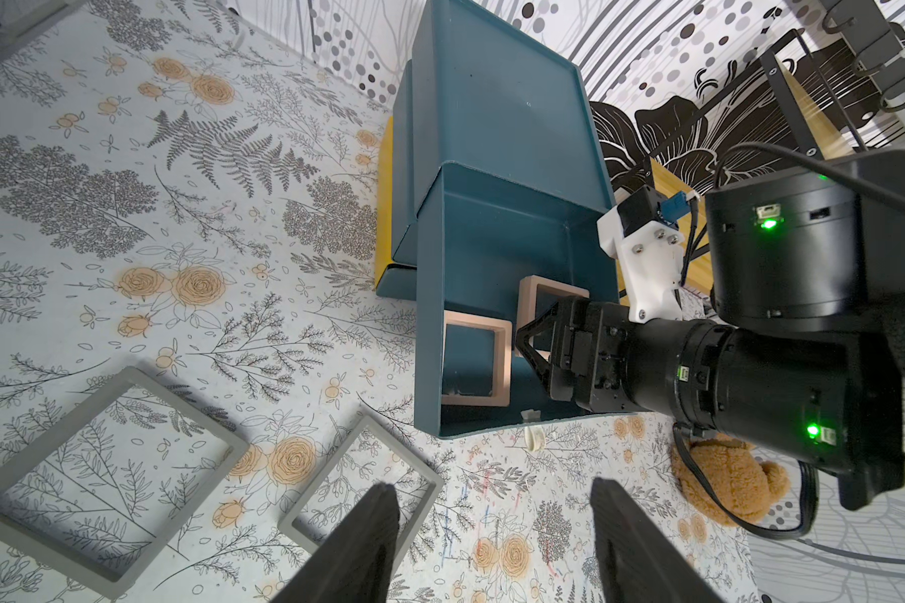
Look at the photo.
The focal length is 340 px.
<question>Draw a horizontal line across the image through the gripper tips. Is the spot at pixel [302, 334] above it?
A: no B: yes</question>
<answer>B: yes</answer>
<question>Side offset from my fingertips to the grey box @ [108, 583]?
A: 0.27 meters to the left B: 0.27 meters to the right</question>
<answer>A: 0.27 meters to the left</answer>
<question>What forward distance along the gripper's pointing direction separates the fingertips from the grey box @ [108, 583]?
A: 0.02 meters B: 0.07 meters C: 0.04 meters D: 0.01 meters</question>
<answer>B: 0.07 meters</answer>
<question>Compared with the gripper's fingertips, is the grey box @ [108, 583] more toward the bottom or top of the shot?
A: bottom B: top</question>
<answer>A: bottom</answer>
